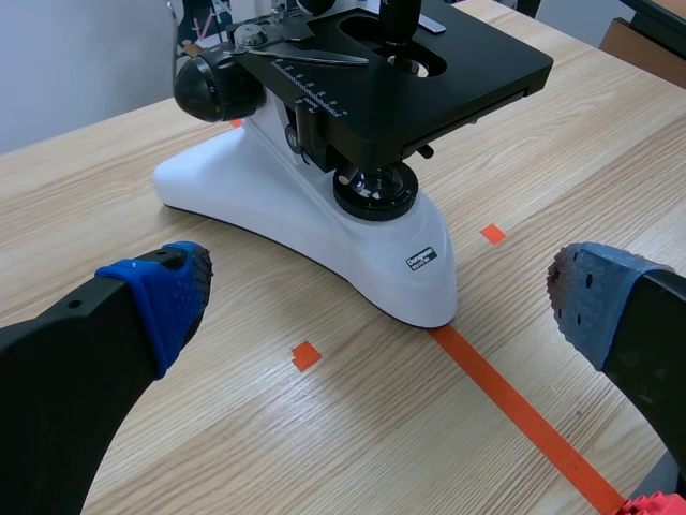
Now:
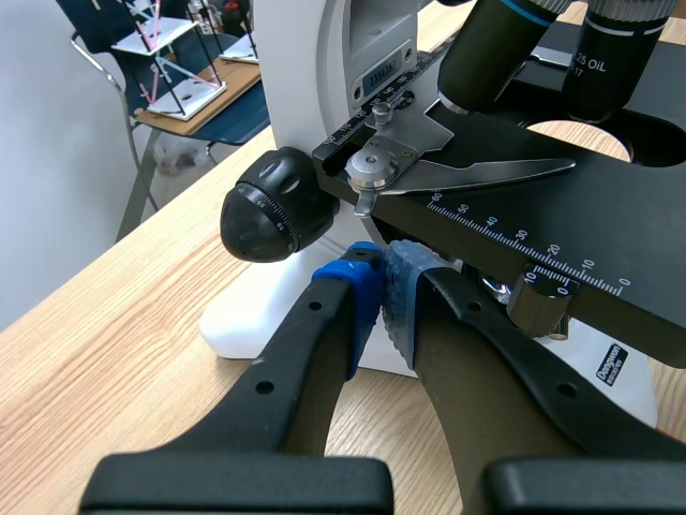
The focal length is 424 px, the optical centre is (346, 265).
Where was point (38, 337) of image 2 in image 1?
[35, 162]
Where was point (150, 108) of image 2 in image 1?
[197, 43]
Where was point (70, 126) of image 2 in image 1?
[124, 40]
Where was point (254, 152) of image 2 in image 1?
hidden
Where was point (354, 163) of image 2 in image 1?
[238, 29]
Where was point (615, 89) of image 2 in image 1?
[398, 21]
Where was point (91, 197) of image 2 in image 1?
[125, 110]
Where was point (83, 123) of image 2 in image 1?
[136, 42]
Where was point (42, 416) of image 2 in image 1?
[21, 211]
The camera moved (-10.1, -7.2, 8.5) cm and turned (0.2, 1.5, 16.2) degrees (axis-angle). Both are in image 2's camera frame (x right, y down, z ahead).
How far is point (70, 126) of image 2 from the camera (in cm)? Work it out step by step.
In image 1: (124, 40)
Lens distortion: small
Without the rotation = (124, 40) rotated by (-0.2, -1.5, -16.2) degrees = (55, 112)
Parallax in x = 55 - 70 = -15 px
Pixels from centre = 55 - 346 = -291 px
Depth = (focal length * move right - pixels from centre * move ahead) / parallax = (424 * (-10.1) - (-291) * 8.5) / (-15) = (-4282.4 - (-2473.5)) / (-15) = -1808.9 / (-15) = 120.6 cm
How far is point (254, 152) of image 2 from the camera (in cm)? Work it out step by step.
In image 1: hidden, so can't triangulate
Depth by eye ~ 47.0 cm
